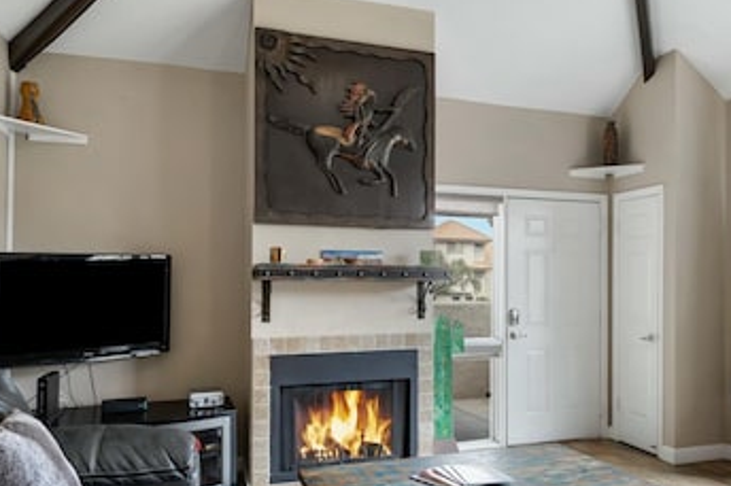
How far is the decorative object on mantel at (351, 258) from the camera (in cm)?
349.7
